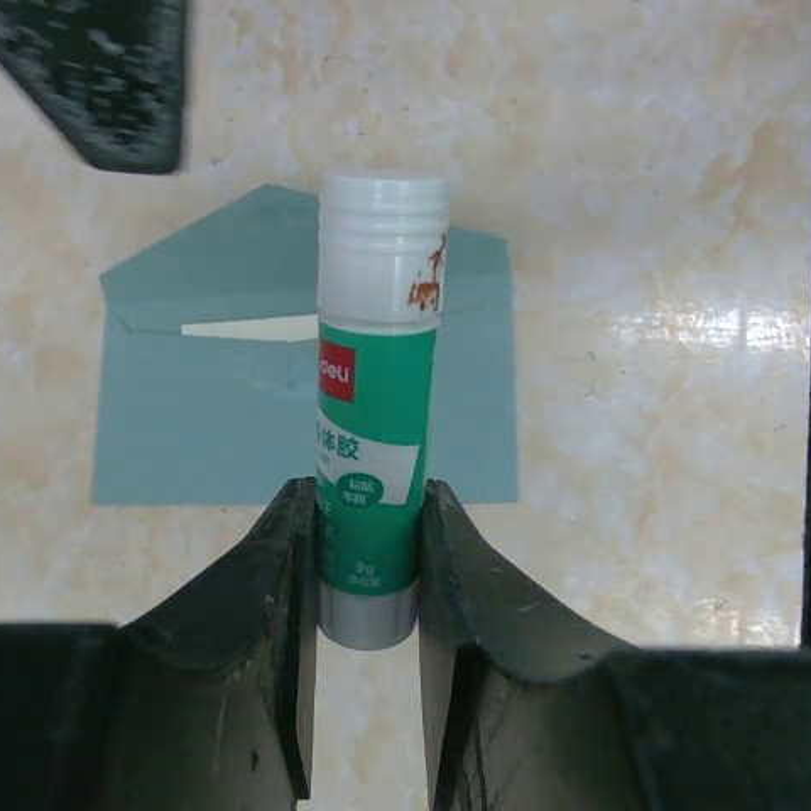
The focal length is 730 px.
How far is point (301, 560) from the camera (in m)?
0.107
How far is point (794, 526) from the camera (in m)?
0.310
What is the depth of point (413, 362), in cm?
11.1
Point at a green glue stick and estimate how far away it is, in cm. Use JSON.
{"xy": [382, 206], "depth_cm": 10.2}
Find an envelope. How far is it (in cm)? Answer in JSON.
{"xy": [208, 345], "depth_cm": 38.7}
